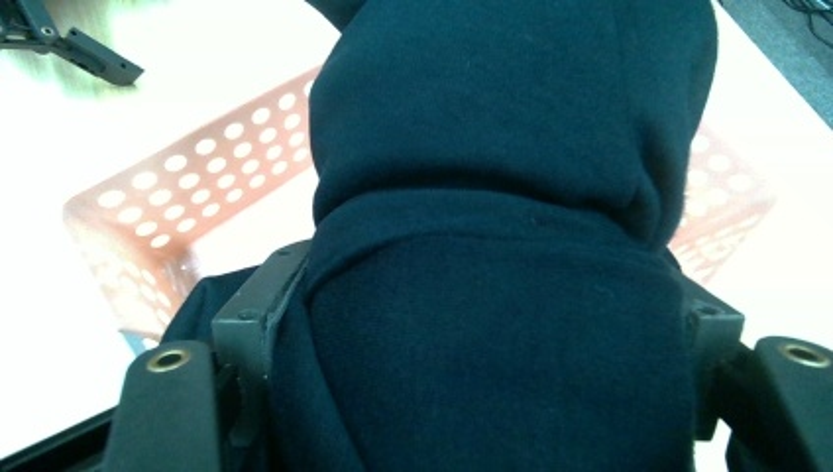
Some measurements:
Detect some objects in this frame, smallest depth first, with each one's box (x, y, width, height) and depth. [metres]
1. pink plastic basket: [65, 69, 253, 271], 0.211 m
2. pink plastic basket: [670, 126, 106, 157], 0.242 m

